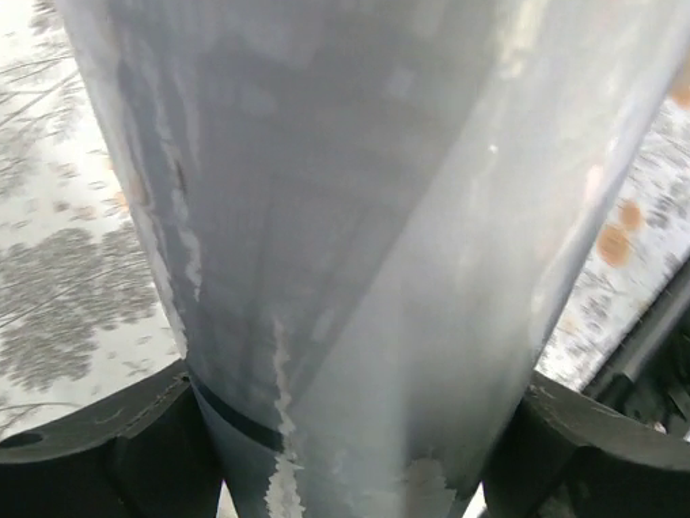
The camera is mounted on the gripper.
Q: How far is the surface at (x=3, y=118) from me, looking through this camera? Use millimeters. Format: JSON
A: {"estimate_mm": 321}
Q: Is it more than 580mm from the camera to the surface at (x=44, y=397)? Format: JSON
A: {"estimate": false}
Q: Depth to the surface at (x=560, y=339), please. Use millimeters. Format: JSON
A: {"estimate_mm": 436}
